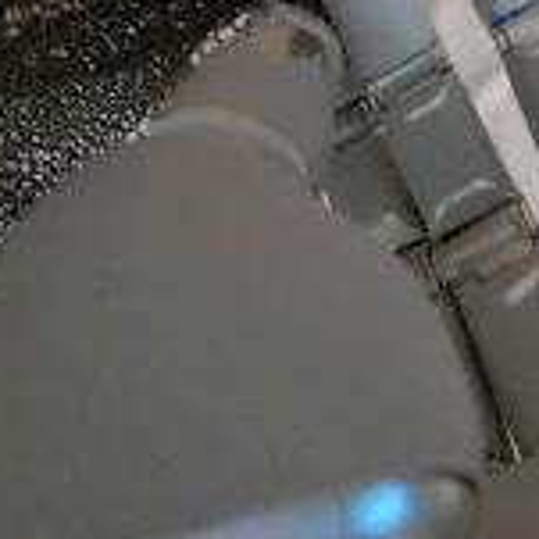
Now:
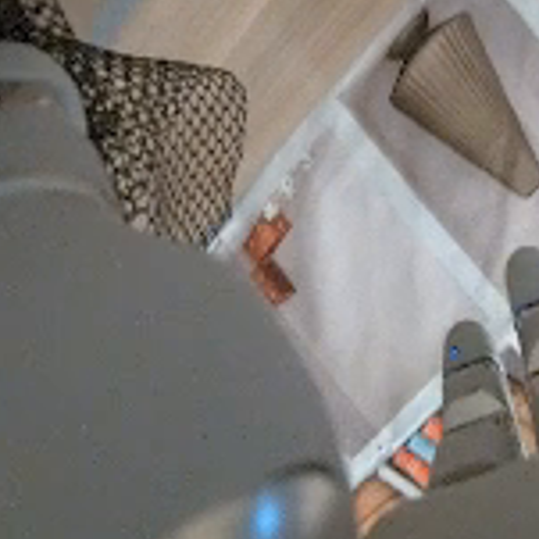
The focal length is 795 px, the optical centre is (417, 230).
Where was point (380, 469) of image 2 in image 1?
hidden
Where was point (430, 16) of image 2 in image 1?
out of view
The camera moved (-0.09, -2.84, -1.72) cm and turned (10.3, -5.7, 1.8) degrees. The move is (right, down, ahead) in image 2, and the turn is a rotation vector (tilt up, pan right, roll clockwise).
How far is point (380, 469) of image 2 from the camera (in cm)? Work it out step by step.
Match in image 1: hidden, so can't triangulate
Depth: about 63.2 cm
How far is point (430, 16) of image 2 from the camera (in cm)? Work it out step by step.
Match in image 1: out of view, so can't triangulate
Depth: about 53.4 cm
